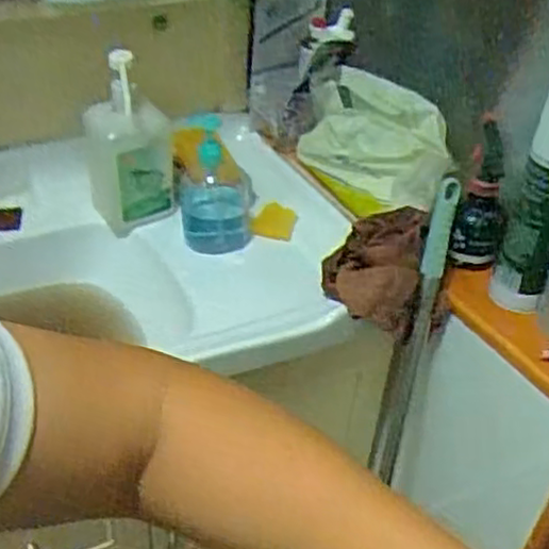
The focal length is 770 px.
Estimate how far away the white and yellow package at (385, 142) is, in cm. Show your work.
Endpoints: (321, 100), (454, 167)
True size ≈ 20.7 cm
Size in the image = √((454 - 321)² + (167 - 100)²) = 149 px
Distance = focal length × true size / size in the image = 770 × 20.7 / 149 = 107.0 cm
